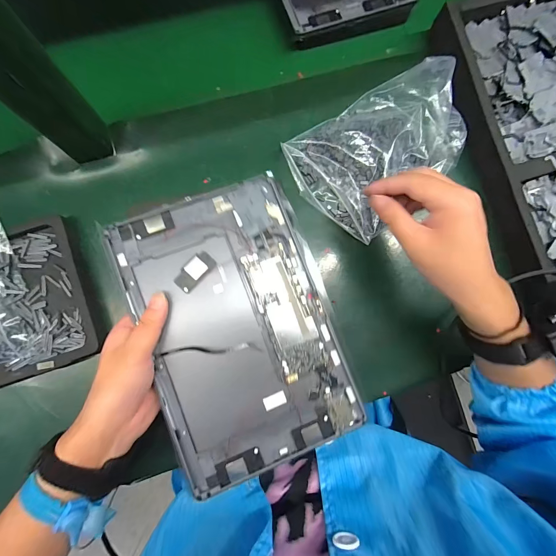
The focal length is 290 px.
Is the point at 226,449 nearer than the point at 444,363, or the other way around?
the point at 226,449

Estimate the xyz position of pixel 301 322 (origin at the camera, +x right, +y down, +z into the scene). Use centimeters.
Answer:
(2.3, 4.2, 28.0)

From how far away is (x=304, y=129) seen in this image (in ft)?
1.165

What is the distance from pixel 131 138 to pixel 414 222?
31.7 centimetres

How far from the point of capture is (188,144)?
13.61 inches

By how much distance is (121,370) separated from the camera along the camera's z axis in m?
0.236

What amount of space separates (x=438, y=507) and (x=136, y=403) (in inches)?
10.37

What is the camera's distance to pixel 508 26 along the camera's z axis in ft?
1.149

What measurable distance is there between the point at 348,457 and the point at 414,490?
6.3 centimetres

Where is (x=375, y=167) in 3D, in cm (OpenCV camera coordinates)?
(11.1, -12.5, 33.5)

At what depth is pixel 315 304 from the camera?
0.284 metres

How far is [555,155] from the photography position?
0.333 m

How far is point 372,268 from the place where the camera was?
1.200ft

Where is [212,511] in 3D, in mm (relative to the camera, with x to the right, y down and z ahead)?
(-58, 206, 261)

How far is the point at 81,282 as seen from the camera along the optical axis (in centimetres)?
31.3

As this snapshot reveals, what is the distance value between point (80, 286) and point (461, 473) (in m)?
0.409

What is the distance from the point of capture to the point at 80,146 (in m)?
0.307

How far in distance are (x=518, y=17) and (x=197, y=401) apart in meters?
0.560

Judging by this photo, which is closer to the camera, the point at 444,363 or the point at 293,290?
the point at 293,290

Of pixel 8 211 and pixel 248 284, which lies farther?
pixel 8 211

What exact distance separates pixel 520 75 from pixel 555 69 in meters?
0.040
